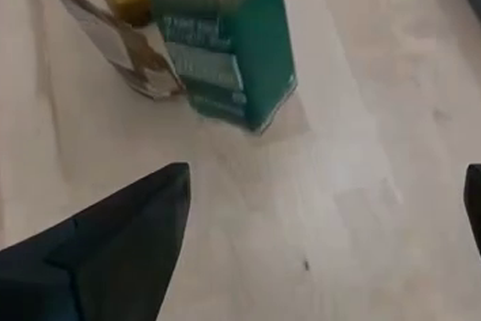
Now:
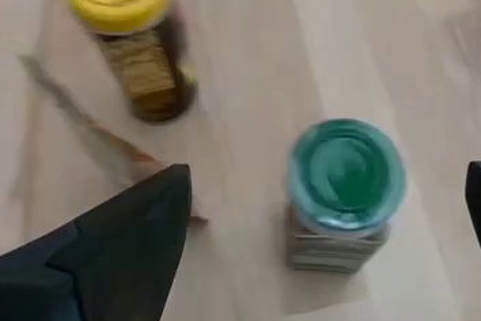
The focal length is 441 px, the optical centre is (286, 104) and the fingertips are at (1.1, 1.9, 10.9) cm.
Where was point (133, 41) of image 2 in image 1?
out of view
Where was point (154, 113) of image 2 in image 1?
[136, 20]
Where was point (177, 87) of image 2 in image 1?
out of view
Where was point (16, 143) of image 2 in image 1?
[31, 56]
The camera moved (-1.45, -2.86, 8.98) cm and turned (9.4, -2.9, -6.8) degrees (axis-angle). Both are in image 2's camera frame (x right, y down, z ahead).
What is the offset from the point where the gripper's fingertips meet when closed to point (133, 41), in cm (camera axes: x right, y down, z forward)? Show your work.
In image 1: out of view, so can't triangulate
Depth by eye ≈ 21.8 cm
Right of the camera = (x − centre x) × depth ÷ focal length = (133 − 286) × 21.8 ÷ 441 = -7.6 cm
Down from the camera = (y − centre y) × depth ÷ focal length = (41 − 104) × 21.8 ÷ 441 = -3.1 cm
Offset = (right, down, depth) − fingertips = (-7.6, -3.1, 21.8) − (1.1, 1.9, 10.9) = (-8.7, -5.0, 10.9) cm
Would the fingertips close on that exact spot? no
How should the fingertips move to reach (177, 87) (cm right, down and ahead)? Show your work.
In image 1: out of view, so can't triangulate
Depth by eye ≈ 27.0 cm
Right of the camera = (x − centre x) × depth ÷ focal length = (177 − 286) × 27.0 ÷ 441 = -6.7 cm
Down from the camera = (y − centre y) × depth ÷ focal length = (87 − 104) × 27.0 ÷ 441 = -1.0 cm
Offset = (right, down, depth) − fingertips = (-6.7, -1.0, 27.0) − (1.1, 1.9, 10.9) = (-7.8, -2.9, 16.1) cm
Would the fingertips close on that exact spot? no
